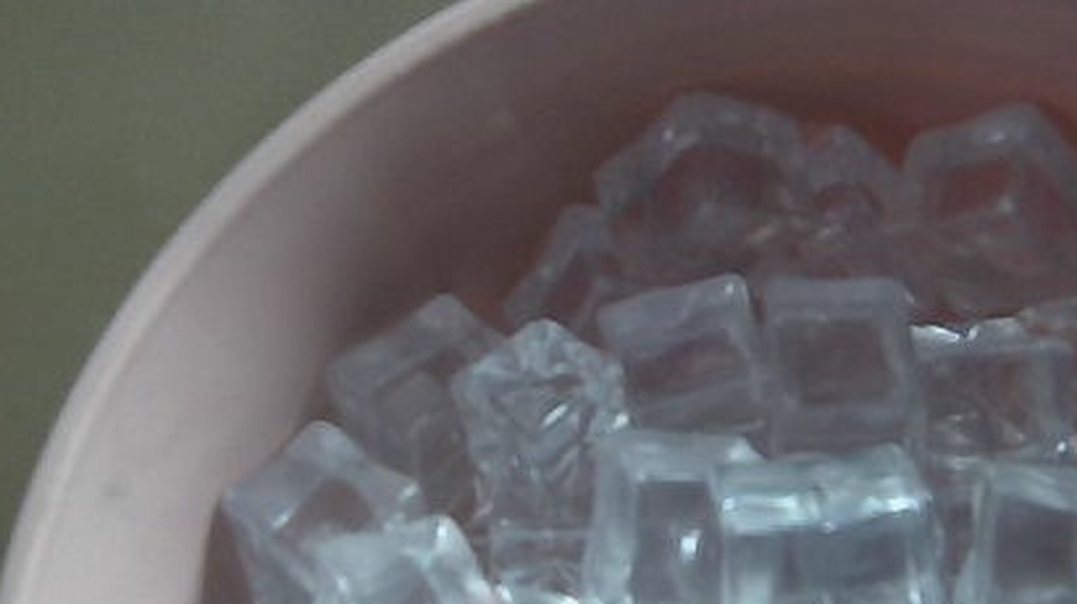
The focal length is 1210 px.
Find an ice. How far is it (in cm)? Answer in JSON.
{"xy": [831, 537], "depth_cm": 14.4}
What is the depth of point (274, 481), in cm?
17.5
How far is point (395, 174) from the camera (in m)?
0.152
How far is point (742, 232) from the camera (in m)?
0.181
